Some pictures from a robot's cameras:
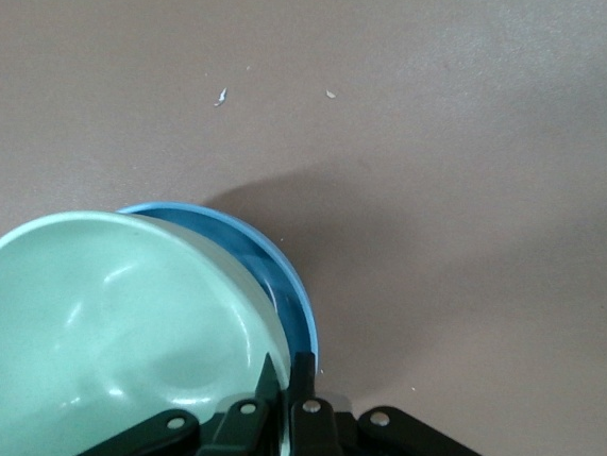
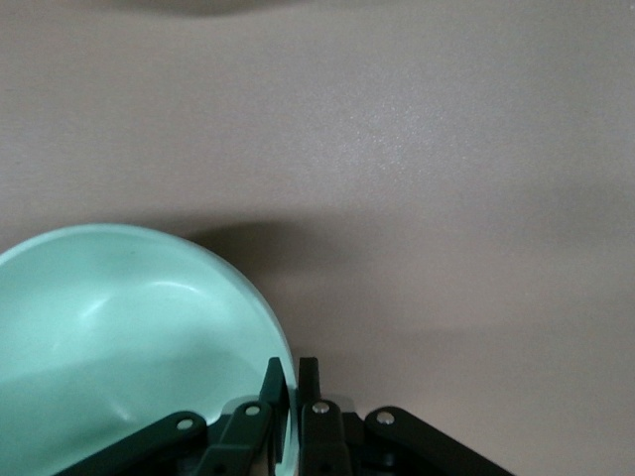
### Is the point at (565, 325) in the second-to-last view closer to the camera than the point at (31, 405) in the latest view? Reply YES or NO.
NO

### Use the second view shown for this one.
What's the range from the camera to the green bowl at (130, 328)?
About 17.3 centimeters

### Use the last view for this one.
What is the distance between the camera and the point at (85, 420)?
About 16.6 centimeters

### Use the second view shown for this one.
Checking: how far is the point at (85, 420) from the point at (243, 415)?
About 9.9 centimeters

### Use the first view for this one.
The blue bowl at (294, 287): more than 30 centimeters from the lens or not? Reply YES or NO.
NO

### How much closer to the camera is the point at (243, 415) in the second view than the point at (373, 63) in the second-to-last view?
9.4 centimeters

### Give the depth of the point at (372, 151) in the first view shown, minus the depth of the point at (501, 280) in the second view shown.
2.9 centimeters

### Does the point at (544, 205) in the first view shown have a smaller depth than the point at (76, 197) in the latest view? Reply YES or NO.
NO

